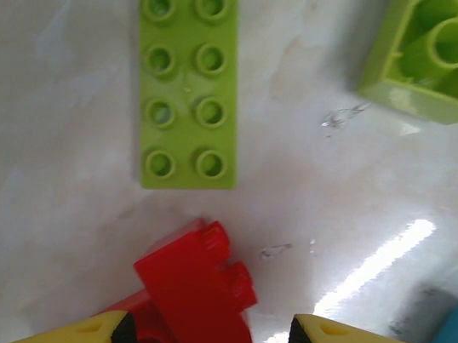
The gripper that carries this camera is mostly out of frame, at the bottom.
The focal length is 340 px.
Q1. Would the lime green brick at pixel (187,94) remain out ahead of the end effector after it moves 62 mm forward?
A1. no

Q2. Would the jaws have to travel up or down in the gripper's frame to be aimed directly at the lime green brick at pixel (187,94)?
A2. up

